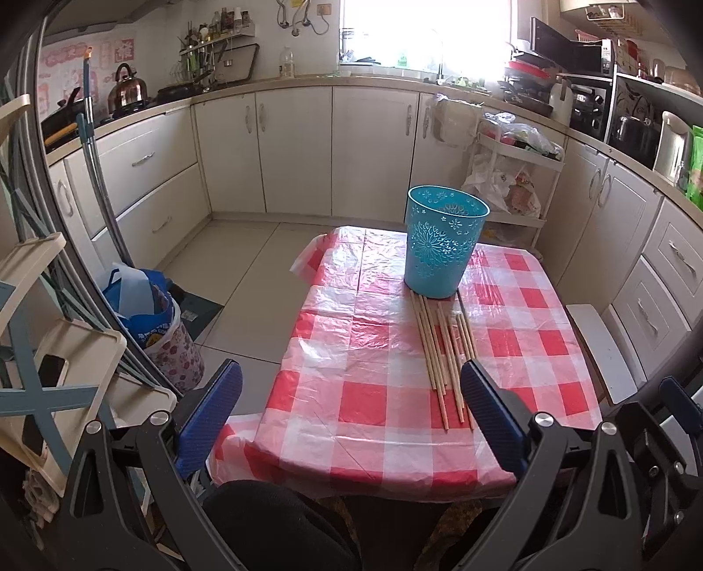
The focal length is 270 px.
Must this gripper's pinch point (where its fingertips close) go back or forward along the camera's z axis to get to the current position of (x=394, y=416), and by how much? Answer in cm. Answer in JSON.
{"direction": "forward", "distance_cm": 16.4}

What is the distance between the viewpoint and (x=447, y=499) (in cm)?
24.3

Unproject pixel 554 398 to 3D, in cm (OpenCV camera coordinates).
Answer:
(30.7, 17.0, 29.3)

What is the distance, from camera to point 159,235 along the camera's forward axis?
1.05 meters

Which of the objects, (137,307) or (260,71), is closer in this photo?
(137,307)

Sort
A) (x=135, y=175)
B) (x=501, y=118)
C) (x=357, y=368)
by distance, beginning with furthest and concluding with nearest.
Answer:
(x=135, y=175) → (x=501, y=118) → (x=357, y=368)

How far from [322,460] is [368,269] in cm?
34.7

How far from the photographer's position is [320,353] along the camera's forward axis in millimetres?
361

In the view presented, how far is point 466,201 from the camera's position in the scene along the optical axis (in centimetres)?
43.1

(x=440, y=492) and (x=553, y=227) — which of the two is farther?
(x=553, y=227)

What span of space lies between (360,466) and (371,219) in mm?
1259

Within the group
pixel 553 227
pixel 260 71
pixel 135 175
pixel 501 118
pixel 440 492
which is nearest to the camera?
pixel 440 492

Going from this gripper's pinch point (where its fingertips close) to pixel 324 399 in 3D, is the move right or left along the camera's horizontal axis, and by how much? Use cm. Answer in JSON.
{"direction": "left", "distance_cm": 3.0}

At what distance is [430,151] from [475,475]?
120.0 centimetres

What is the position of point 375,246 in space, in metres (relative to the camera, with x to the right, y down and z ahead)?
(0.055, -0.082, 0.565)

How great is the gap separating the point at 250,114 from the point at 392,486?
4.683 feet

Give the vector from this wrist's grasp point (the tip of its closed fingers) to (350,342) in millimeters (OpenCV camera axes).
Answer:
(2, 46, 250)

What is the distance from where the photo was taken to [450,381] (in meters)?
0.34

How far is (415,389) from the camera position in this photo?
0.33 m

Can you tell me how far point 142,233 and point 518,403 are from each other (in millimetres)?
1328

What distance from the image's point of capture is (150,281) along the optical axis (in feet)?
1.85

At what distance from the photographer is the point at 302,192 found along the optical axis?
132.4 centimetres

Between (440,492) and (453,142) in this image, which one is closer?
(440,492)

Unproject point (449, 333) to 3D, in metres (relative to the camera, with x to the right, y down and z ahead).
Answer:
(0.156, 0.075, 0.399)

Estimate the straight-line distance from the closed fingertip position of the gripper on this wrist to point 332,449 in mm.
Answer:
195

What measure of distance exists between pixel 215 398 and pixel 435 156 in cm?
126.0

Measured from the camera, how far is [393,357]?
36.4 cm
